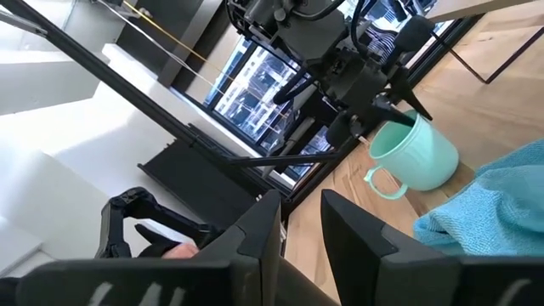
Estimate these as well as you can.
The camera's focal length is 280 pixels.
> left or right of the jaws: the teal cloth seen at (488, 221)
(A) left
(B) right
(B) right
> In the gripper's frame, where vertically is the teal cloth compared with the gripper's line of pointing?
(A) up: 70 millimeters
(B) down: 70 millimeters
(B) down: 70 millimeters
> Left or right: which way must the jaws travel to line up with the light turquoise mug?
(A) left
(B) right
(B) right
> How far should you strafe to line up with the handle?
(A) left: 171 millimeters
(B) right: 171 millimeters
(B) right: 171 millimeters
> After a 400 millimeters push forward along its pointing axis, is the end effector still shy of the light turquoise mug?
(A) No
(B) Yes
(A) No
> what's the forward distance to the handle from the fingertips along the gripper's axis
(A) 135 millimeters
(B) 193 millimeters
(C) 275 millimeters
(C) 275 millimeters
